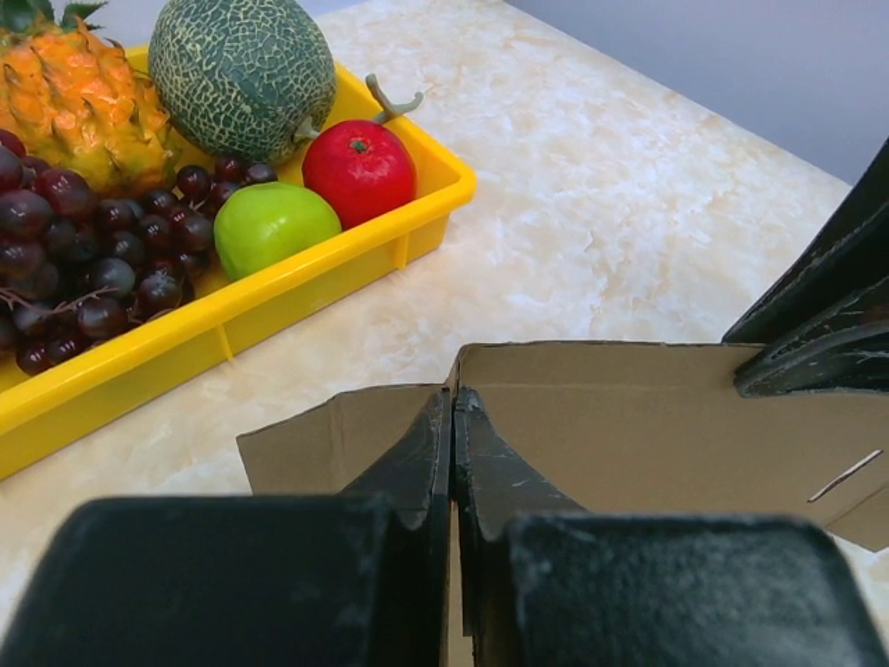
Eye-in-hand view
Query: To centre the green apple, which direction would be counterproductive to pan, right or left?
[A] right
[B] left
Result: A
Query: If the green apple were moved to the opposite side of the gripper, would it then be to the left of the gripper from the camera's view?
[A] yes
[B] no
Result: B
